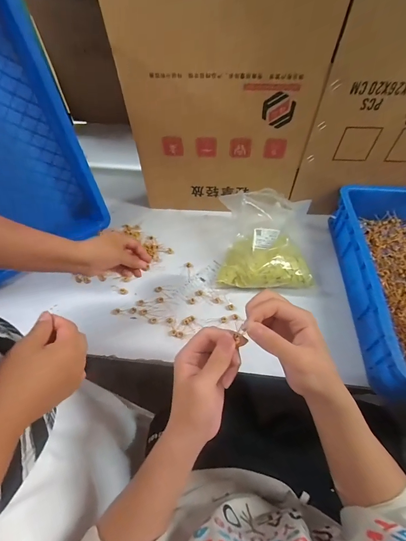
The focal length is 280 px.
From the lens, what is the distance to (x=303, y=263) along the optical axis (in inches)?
21.91

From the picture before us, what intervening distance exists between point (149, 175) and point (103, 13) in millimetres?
277

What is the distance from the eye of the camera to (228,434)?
2.191ft

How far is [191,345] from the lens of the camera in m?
0.315

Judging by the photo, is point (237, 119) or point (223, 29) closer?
point (223, 29)

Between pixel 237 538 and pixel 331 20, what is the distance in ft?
2.203

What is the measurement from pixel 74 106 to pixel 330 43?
93.9 centimetres

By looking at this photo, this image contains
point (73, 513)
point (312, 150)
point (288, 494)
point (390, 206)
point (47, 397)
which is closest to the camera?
point (47, 397)

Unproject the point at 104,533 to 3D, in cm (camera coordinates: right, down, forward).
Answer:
(-10.4, 28.0, 29.8)

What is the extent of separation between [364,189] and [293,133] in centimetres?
20.4

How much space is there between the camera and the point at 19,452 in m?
0.281

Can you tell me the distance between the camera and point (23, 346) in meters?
0.273

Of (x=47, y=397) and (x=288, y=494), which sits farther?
(x=288, y=494)

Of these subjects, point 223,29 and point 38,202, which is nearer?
point 223,29

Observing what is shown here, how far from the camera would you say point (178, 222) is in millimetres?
696

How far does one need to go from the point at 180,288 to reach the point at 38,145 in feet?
1.347

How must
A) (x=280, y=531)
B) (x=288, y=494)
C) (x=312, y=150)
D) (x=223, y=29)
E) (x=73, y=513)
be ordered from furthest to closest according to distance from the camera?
(x=312, y=150), (x=288, y=494), (x=223, y=29), (x=73, y=513), (x=280, y=531)

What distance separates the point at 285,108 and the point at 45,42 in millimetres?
860

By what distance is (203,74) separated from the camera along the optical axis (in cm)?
45.8

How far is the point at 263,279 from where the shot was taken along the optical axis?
534 millimetres

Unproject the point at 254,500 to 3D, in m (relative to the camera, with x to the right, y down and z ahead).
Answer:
(0.076, 0.339, 0.413)

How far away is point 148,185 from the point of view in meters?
0.655

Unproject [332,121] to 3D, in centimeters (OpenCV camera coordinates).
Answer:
(22.8, -26.2, 49.2)
